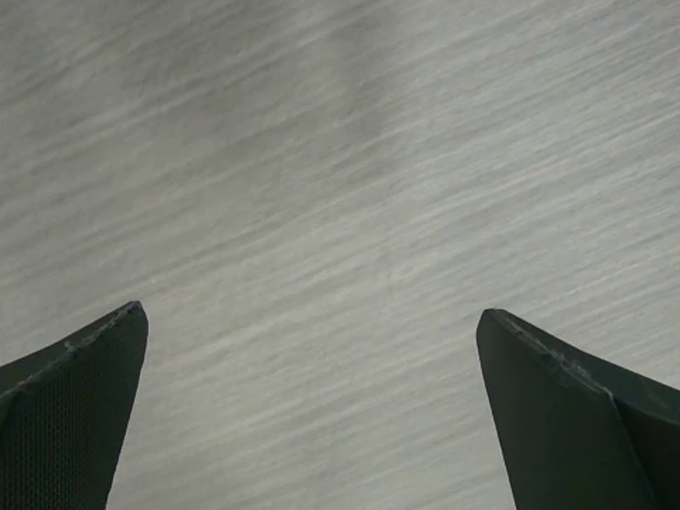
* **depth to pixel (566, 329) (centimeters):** 28.4
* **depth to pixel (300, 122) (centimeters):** 22.9
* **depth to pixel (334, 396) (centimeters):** 28.8
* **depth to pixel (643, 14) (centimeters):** 22.3
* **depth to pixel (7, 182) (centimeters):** 22.9
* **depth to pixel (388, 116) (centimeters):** 23.2
